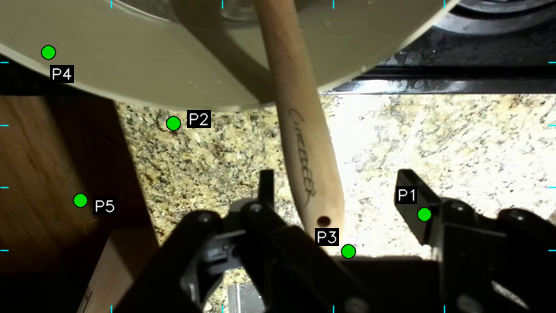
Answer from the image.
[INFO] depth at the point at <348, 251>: 51.9 cm
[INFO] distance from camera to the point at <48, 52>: 17.2 cm
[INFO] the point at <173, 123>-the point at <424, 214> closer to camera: the point at <424, 214>
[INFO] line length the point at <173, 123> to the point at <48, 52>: 17.4 cm
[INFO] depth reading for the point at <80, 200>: 155.4 cm
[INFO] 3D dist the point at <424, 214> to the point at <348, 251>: 40.6 cm
